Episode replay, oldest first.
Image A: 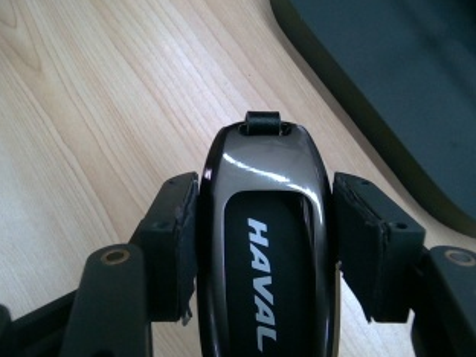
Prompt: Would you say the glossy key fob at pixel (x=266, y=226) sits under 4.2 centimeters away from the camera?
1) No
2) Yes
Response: 1

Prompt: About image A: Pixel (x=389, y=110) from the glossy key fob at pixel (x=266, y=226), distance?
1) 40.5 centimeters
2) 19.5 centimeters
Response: 2

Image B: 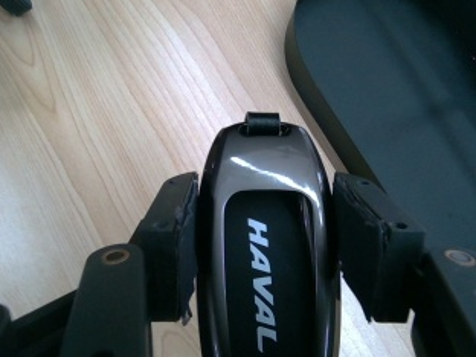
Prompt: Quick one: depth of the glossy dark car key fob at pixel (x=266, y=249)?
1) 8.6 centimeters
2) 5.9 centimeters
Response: 1

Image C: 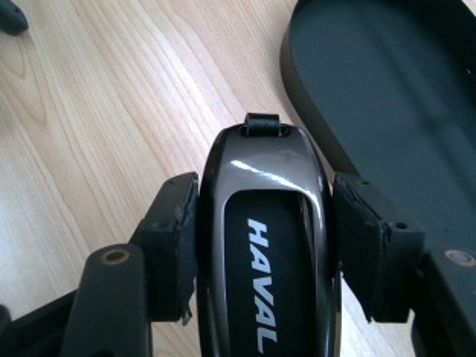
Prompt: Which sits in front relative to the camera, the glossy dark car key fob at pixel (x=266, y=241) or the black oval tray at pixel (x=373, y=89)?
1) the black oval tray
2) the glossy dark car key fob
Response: 2

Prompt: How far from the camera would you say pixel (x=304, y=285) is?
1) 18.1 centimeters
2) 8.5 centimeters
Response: 2

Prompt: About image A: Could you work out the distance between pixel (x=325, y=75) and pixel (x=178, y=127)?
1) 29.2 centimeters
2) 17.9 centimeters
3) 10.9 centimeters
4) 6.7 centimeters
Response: 3

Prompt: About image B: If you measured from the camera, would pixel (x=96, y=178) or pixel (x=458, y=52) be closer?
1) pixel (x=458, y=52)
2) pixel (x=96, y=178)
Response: 2

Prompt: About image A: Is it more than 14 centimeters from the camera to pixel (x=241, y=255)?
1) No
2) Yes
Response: 1

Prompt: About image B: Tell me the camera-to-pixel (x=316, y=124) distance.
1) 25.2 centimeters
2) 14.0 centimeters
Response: 1

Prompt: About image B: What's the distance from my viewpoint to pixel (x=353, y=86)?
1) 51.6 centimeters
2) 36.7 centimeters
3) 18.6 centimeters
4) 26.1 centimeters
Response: 4

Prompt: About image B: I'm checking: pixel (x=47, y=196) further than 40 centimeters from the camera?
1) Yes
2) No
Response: 2

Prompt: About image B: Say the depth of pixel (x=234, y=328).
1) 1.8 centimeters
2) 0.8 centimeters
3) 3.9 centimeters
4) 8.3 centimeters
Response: 4

